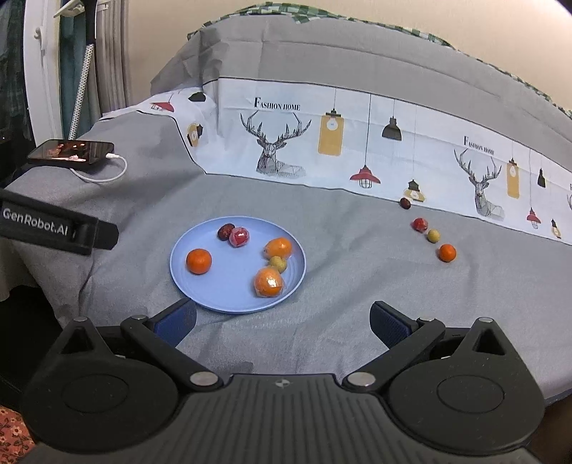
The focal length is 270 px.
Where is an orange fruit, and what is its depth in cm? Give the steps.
Location: (199, 260)
Opposite edges: (198, 248), (198, 274)
Span in pixels = 274 - 248 = 26 px
True span ~ 3.8 cm
Depth = focal length * true span / span in pixels = 270 * 3.8 / 26 = 39.5 cm
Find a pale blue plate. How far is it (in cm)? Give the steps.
Location: (225, 289)
Opposite edges: (169, 264), (306, 264)
Span in pixels = 306 - 169 = 137 px
True span ~ 20.2 cm
Depth = focal length * true span / span in pixels = 270 * 20.2 / 137 = 39.8 cm
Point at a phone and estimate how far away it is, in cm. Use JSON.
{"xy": [80, 155], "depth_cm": 31.7}
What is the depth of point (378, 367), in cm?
6.2
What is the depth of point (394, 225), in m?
0.535
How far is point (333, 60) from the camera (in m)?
0.622
